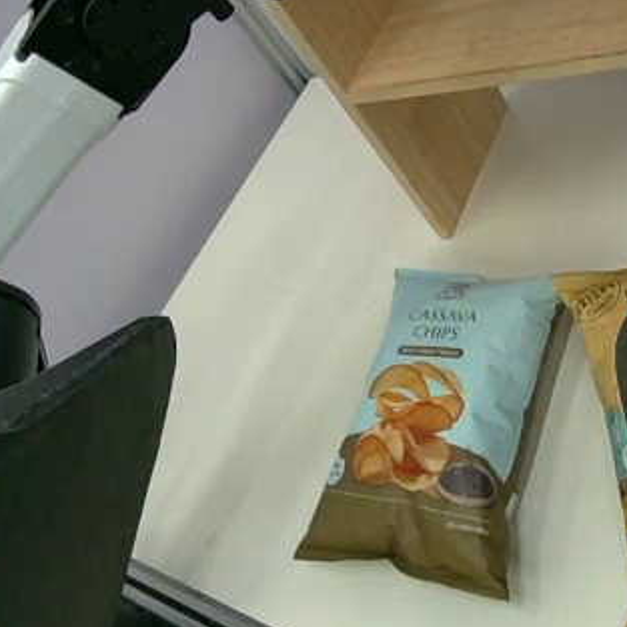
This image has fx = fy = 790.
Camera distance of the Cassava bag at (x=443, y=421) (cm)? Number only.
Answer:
59.5
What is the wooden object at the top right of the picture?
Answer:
Shelf
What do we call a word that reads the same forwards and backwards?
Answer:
A word that reads the same both ways is called a palindrome.
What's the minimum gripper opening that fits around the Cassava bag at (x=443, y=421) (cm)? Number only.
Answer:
14.6
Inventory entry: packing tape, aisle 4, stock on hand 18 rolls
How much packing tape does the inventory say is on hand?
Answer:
The inventory lists 18 rolls of packing tape on hand.
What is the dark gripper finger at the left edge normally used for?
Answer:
It is used for grasping and holding objects.
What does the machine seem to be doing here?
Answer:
Reaching for packaged snacks
